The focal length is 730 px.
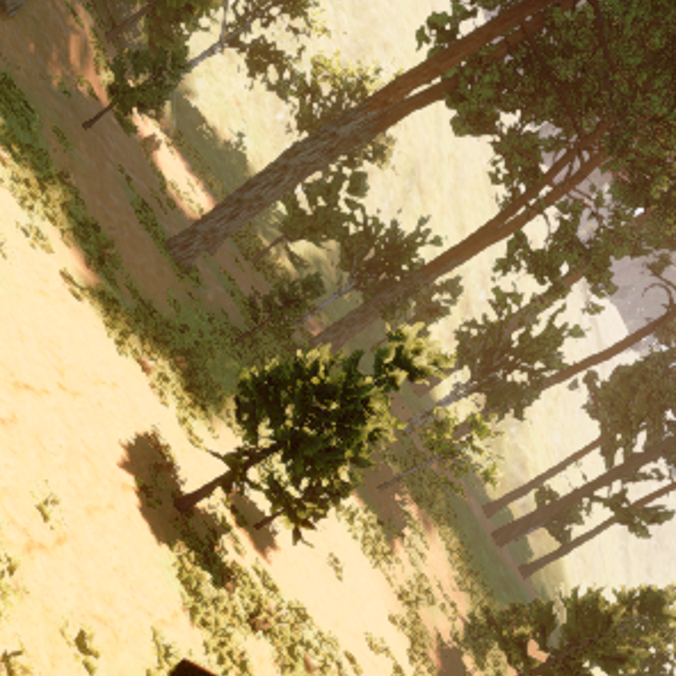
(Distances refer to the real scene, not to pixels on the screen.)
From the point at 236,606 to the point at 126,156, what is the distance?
56.5 ft

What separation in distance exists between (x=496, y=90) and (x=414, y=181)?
31.7 m

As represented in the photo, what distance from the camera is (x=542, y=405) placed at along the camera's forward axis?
74342mm

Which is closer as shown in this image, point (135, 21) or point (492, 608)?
point (135, 21)

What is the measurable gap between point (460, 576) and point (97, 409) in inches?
994

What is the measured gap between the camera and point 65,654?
26.7 ft

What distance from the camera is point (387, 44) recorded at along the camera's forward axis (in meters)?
62.7

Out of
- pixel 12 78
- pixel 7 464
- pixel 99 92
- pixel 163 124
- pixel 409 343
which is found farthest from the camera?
pixel 163 124

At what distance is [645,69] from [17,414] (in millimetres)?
22101

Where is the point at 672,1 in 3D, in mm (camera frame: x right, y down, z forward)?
(8610, -8389, 21971)

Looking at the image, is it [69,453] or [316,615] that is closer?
[69,453]

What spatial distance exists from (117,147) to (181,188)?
6.53 meters

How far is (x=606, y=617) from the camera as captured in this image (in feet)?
86.1

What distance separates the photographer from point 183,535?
13.9 metres

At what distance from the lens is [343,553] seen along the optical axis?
23.8m

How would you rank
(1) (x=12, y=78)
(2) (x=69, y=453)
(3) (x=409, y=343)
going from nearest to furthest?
(2) (x=69, y=453), (3) (x=409, y=343), (1) (x=12, y=78)

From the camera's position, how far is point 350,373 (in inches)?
581

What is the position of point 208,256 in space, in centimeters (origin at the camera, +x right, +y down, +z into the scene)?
(-505, -288, 2919)

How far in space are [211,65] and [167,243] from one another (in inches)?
855

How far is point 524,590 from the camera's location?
42178 mm

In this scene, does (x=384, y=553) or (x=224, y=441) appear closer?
(x=224, y=441)

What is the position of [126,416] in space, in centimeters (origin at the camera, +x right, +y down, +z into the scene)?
(-450, 172, 1524)

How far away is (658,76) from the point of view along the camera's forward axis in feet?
82.2
